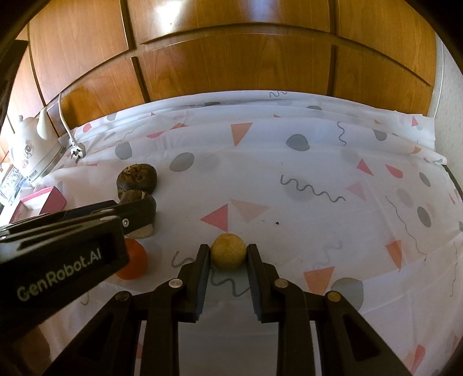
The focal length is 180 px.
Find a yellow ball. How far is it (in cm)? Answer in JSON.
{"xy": [228, 252], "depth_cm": 10.5}
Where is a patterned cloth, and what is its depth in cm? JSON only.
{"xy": [289, 179], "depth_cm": 16.3}
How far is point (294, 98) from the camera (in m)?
0.269
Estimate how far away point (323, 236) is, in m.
0.123
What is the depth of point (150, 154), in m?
0.208
